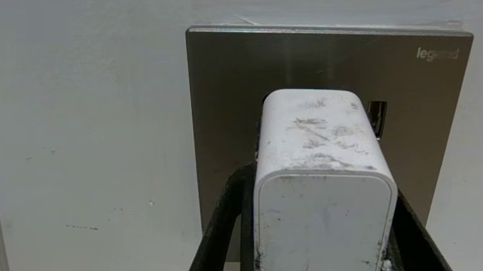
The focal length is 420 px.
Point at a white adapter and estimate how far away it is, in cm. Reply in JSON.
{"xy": [325, 197], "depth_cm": 8.6}
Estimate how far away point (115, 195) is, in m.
0.161
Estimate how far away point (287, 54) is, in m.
0.128
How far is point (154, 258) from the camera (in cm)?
17.6
